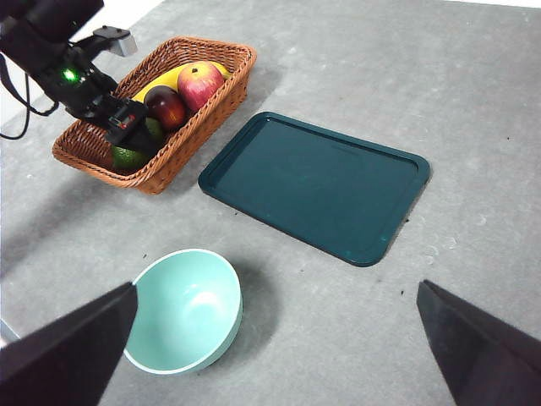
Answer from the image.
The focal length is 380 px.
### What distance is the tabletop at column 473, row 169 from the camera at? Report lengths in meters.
0.441 meters

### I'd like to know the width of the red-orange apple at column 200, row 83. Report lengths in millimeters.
67 millimeters

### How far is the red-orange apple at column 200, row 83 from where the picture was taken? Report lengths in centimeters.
53.5 centimeters

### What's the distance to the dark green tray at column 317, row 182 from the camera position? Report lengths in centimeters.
47.5 centimeters

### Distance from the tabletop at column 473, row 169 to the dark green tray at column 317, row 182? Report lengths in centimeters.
18.0 centimeters

